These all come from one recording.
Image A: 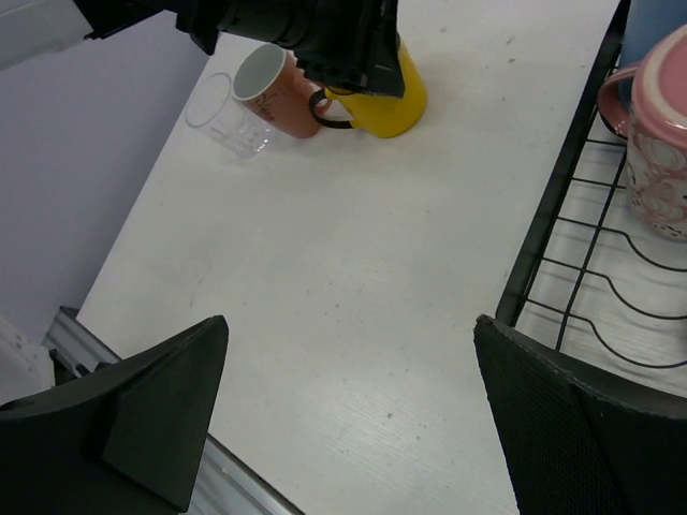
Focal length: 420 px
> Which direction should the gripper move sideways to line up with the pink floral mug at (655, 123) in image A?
right
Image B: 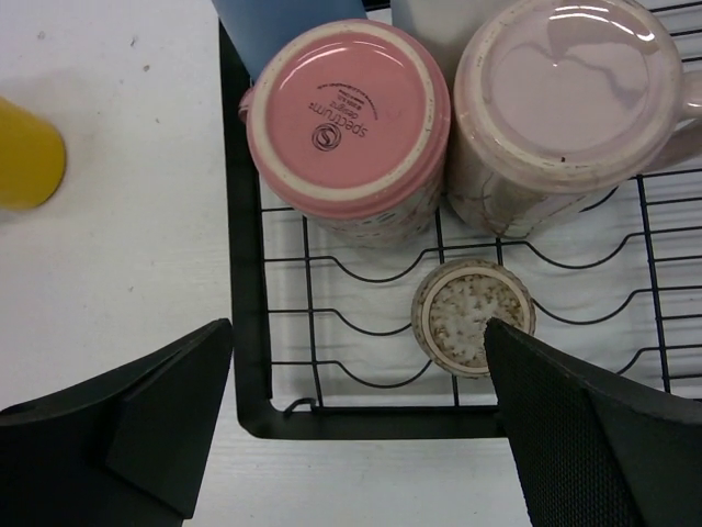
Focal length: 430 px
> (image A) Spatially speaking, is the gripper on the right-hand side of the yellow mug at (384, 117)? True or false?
false
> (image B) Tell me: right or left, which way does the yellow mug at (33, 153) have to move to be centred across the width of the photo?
right
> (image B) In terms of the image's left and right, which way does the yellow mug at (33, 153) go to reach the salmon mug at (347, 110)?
right
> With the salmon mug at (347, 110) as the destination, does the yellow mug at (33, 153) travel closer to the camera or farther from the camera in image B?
closer
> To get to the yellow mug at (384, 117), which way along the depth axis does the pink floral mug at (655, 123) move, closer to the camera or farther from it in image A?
farther
